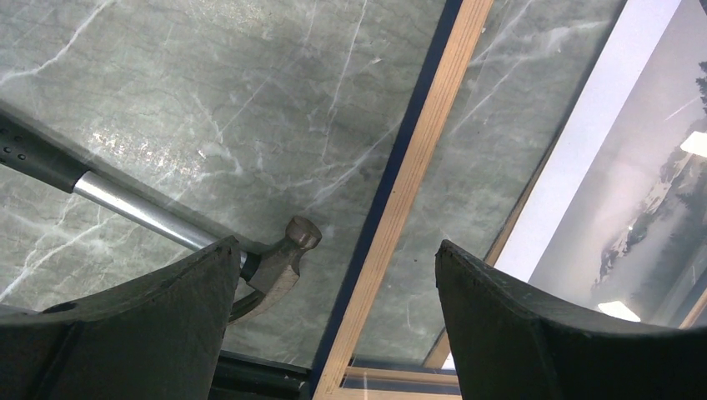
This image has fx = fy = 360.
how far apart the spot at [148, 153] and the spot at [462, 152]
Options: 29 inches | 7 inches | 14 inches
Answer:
7 inches
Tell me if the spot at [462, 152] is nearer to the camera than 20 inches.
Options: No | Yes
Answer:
Yes
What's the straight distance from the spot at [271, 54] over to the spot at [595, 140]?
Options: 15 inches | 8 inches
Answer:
8 inches
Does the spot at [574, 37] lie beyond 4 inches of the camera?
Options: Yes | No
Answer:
Yes
